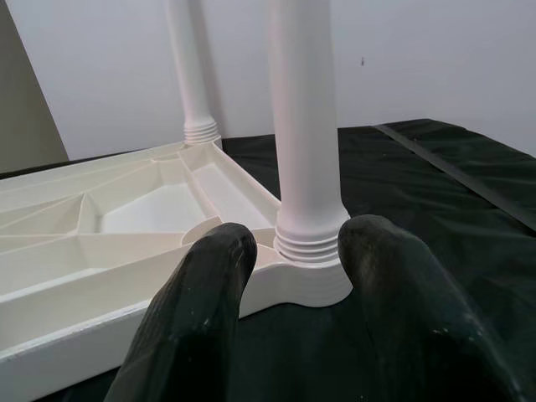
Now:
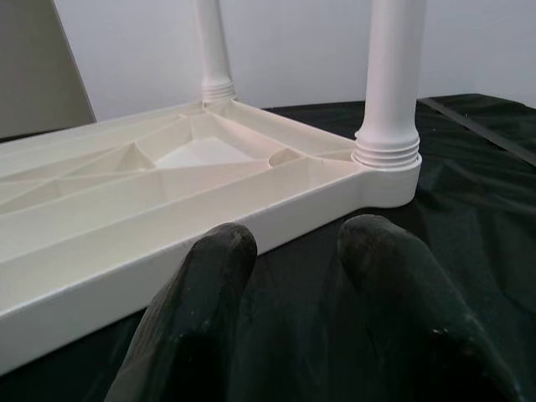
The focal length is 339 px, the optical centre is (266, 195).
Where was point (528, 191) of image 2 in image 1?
[466, 207]
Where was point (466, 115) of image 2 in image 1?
[416, 139]
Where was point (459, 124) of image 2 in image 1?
[410, 148]
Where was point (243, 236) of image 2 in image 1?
on the gripper
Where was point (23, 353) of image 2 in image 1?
out of view
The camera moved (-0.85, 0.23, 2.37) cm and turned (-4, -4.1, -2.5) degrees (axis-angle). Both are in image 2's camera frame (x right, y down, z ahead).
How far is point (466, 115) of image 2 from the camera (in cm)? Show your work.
In image 1: (416, 139)
Lens distortion: small
Corrected for the turn = (416, 139) rotated by (4, 4.1, 2.5) degrees = (451, 119)
Parallax in x = 451 − 466 = -15 px
Pixels from centre = 451 − 266 = 185 px
Depth = (focal length × move right − pixels from centre × move ahead) ÷ parallax = (339 × (-0.85) − 185 × 2.37) ÷ (-15) = (-288.15 − 438.45) ÷ (-15) = -726.6 ÷ (-15) = 48.4 cm
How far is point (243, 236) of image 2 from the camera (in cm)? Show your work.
In image 1: it moves with the camera, so can't triangulate
Estimated depth ≈ 9.2 cm
